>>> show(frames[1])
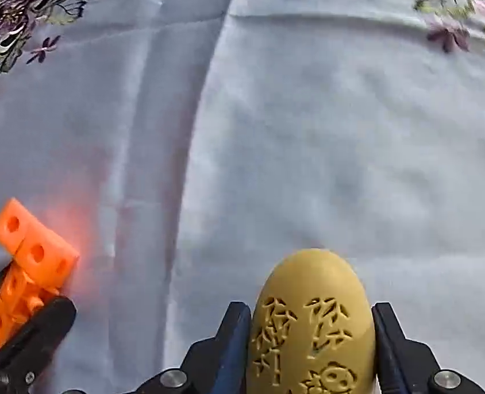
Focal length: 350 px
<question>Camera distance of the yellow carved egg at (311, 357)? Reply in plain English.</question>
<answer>The yellow carved egg at (311, 357) has a depth from the camera of 0.092 meters.</answer>
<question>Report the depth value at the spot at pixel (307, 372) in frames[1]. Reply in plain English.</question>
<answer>The spot at pixel (307, 372) in frames[1] has a depth from the camera of 0.091 meters.</answer>
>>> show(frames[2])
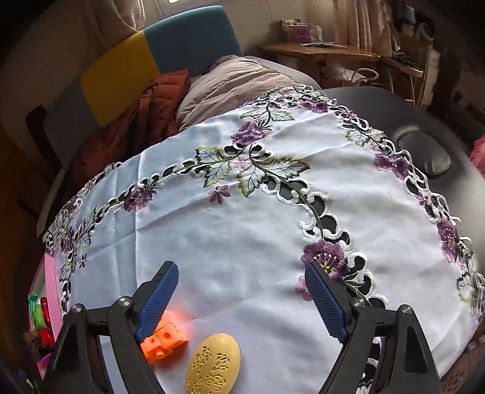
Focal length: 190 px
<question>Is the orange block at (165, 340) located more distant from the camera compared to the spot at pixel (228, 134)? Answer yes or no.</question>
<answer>No.</answer>
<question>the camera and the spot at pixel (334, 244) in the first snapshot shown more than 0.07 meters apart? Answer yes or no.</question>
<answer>Yes.</answer>
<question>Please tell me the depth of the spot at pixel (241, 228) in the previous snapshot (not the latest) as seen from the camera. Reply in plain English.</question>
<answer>The camera is separated from the spot at pixel (241, 228) in the previous snapshot (not the latest) by 0.143 meters.</answer>
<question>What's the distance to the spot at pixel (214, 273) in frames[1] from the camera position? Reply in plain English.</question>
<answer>From where the picture was taken, the spot at pixel (214, 273) in frames[1] is about 0.138 meters away.</answer>
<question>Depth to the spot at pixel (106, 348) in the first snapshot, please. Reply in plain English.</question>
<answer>The depth of the spot at pixel (106, 348) in the first snapshot is 0.132 meters.</answer>
